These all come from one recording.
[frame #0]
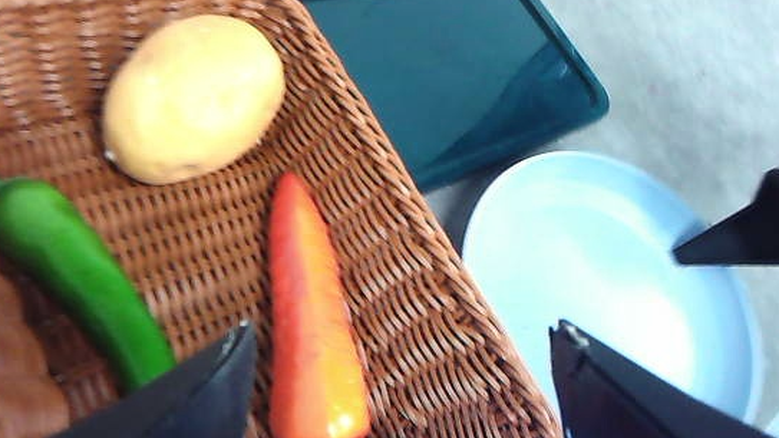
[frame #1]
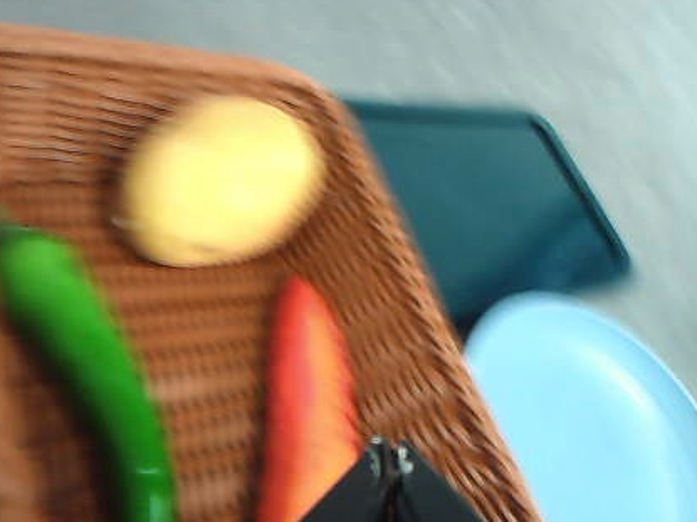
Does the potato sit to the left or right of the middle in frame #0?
left
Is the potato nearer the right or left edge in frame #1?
left
